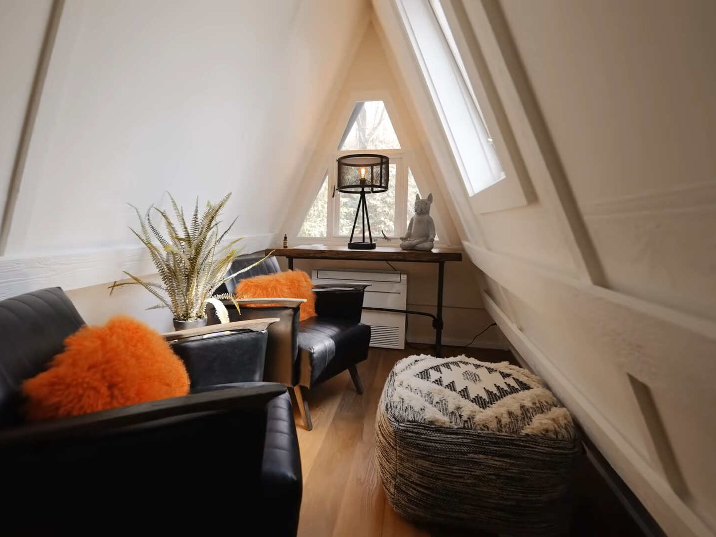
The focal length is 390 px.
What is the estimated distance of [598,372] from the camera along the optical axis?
3.86 feet

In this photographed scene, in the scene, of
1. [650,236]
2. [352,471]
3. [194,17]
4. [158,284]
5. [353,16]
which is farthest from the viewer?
[353,16]

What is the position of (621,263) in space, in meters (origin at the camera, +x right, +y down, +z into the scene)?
(0.50, -0.01, 0.81)

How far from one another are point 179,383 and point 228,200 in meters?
1.65

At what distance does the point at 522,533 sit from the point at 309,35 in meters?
2.62

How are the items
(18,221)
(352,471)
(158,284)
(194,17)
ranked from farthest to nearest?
1. (158,284)
2. (352,471)
3. (194,17)
4. (18,221)

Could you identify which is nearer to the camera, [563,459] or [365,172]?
[563,459]

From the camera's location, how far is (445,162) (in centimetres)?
266

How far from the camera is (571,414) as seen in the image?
1507 millimetres

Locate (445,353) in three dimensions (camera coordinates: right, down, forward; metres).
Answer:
(0.68, 0.69, 3.24)

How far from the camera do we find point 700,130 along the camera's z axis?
0.54 meters

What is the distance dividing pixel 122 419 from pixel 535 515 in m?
1.28

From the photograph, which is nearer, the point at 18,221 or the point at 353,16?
the point at 18,221

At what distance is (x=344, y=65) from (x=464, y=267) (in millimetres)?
1957

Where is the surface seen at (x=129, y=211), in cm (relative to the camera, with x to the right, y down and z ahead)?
(-103, -26, 166)

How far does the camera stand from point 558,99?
0.85 metres

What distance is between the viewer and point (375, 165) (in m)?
2.96

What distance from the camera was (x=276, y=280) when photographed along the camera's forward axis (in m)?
2.26

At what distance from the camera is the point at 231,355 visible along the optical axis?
4.72ft

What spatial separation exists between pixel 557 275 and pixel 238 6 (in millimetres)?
1571

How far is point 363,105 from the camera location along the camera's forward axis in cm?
348

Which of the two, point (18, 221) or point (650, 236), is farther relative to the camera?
point (18, 221)

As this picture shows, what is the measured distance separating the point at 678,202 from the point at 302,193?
319 centimetres
